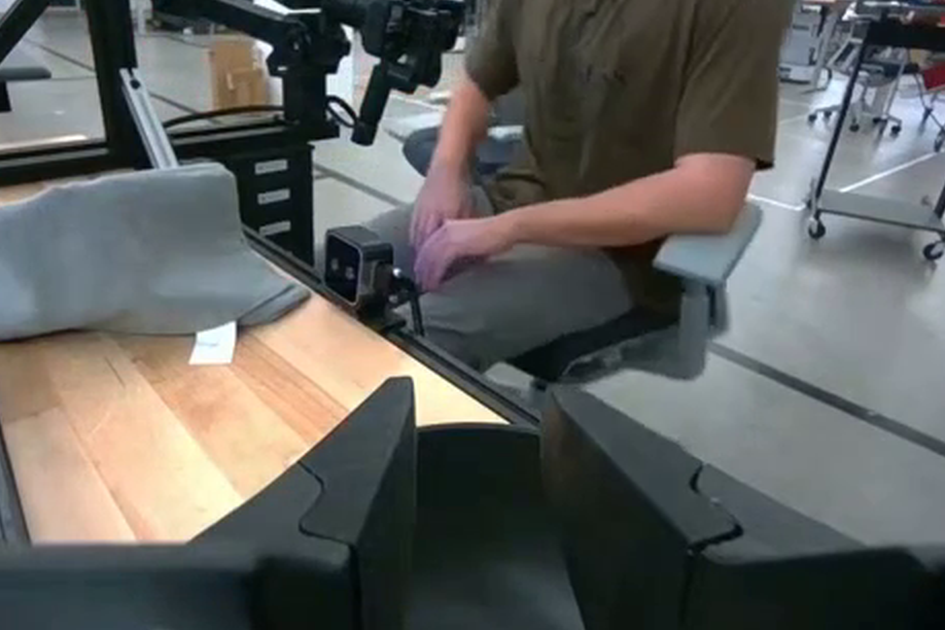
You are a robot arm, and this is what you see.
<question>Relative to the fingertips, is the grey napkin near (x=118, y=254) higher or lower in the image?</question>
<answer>higher</answer>
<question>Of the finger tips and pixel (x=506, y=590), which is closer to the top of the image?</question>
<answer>the finger tips</answer>
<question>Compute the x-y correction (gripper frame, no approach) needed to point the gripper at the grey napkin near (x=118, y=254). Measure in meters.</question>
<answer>left by 0.203 meters, then down by 0.067 meters</answer>
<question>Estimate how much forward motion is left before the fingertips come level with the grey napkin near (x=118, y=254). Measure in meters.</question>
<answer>around 0.307 meters</answer>
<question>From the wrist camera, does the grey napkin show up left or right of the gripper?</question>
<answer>left</answer>
